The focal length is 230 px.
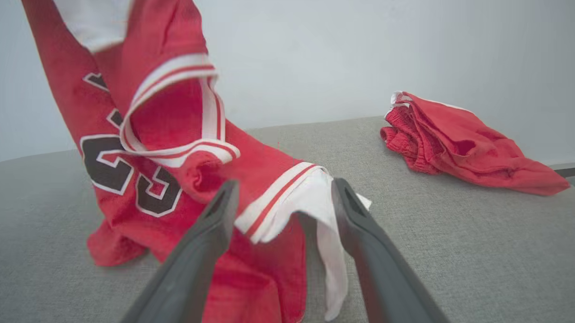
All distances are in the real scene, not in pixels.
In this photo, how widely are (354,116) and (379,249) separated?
0.577 m

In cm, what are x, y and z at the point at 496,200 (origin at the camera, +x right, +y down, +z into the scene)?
(21.2, 3.9, 22.1)

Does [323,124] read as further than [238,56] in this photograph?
No

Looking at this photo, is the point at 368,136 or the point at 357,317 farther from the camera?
the point at 368,136

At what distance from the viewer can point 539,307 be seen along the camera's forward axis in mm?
137

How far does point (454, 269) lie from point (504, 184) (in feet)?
0.412

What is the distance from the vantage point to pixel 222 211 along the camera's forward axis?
0.288 ft

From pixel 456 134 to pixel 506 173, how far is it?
0.065m

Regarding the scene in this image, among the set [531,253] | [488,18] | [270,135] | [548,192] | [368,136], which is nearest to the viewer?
[531,253]

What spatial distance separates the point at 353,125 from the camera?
42.0 centimetres

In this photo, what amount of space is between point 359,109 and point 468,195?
0.408 metres

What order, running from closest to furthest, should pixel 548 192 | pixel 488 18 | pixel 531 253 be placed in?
pixel 531 253 → pixel 548 192 → pixel 488 18

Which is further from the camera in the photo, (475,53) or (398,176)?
(475,53)

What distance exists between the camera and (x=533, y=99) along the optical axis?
58.1 centimetres

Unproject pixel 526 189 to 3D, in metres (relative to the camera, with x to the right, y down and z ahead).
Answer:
(0.249, 0.028, 0.224)

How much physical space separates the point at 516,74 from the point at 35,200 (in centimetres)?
98.0

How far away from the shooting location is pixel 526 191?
22.5cm

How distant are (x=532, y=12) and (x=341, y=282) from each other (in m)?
0.753

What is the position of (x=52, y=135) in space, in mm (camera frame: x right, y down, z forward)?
(-639, -73, 624)

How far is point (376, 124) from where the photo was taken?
0.416 metres

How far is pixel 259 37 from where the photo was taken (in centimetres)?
53.1

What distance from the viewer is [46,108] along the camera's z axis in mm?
590

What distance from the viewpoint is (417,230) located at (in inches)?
7.93
